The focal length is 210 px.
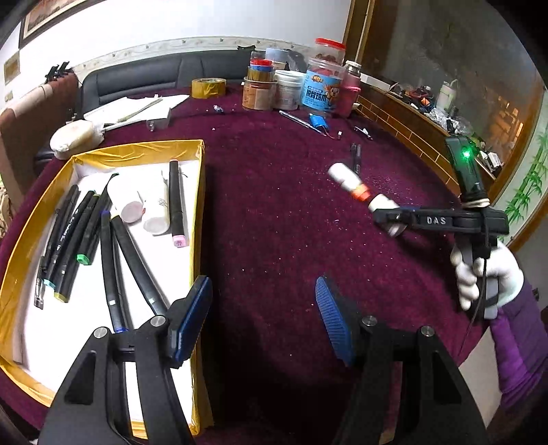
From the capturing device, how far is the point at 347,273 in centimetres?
20.4

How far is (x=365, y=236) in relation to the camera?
24.4cm

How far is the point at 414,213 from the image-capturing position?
0.593 feet

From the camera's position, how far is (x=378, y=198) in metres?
0.269

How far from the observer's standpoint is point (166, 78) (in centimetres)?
107.9

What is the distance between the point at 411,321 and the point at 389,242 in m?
0.109

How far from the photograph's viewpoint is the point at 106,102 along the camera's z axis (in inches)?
39.14

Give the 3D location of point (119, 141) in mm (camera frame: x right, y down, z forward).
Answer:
(-287, -166, 323)

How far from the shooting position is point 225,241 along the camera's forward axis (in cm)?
20.9

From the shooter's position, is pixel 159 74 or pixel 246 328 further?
pixel 159 74

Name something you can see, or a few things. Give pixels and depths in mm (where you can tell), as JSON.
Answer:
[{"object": "tape roll", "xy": [208, 87], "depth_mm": 497}, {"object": "gold-rimmed box", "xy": [199, 219]}, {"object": "blue battery pack", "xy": [317, 122], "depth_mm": 445}, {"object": "bottle", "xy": [382, 204], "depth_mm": 259}, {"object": "wooden ledge", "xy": [411, 127], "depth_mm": 830}]

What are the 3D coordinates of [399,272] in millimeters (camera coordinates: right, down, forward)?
(163, 57, 212)

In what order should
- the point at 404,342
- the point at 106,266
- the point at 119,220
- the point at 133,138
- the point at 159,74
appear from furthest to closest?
the point at 159,74, the point at 133,138, the point at 119,220, the point at 106,266, the point at 404,342

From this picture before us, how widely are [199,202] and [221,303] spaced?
9.6 cm

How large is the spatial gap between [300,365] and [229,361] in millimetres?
56

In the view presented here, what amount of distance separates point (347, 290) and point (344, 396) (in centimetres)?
10.4

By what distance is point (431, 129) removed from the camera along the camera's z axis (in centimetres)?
71.7

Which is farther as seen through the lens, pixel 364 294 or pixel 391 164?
pixel 391 164
